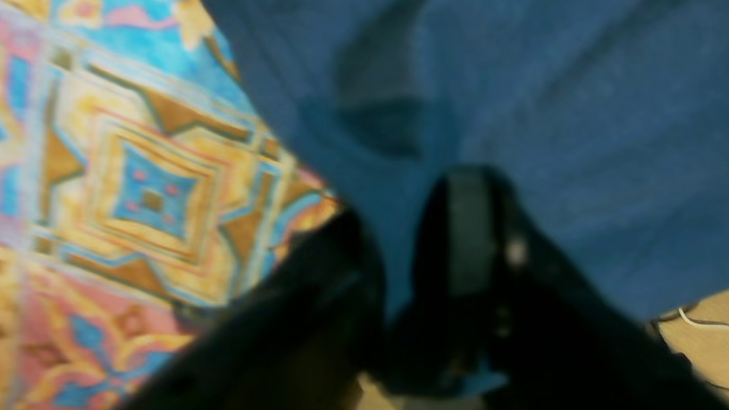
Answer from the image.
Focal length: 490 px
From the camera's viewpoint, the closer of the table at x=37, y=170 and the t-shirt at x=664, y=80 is the t-shirt.
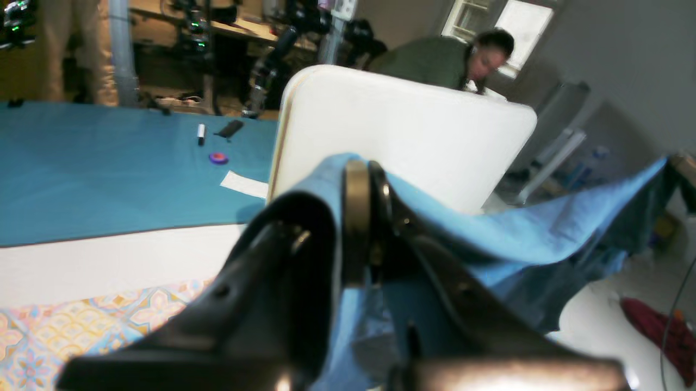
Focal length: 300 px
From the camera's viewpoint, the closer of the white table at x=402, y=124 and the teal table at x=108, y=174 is the white table.
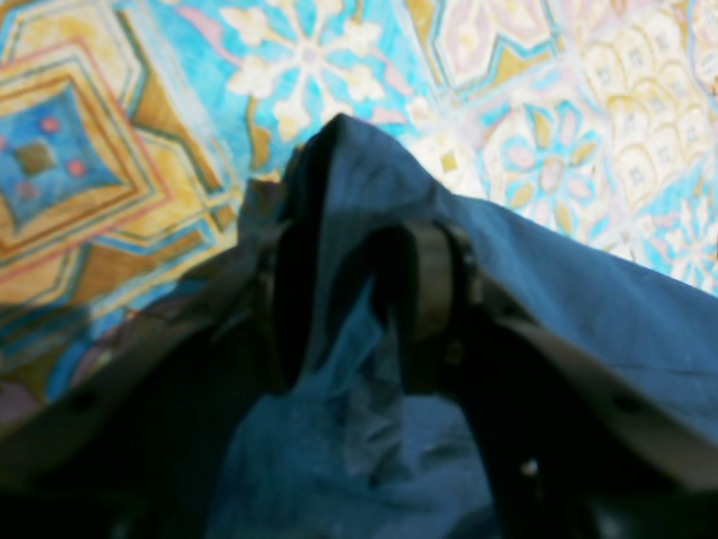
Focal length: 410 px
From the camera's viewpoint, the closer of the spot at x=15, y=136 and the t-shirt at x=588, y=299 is the spot at x=15, y=136.
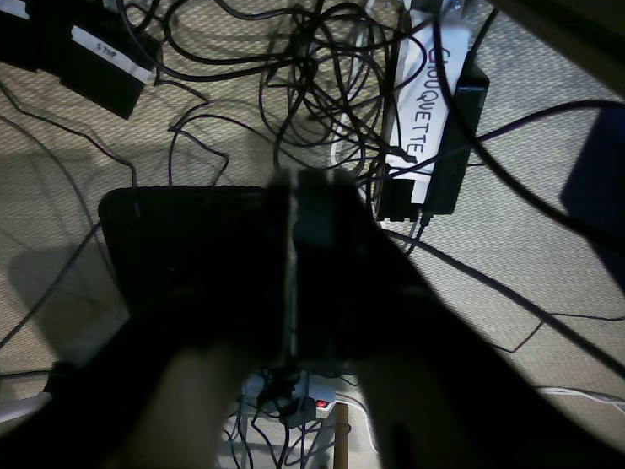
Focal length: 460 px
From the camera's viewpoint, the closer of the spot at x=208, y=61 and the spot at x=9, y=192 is the spot at x=208, y=61.
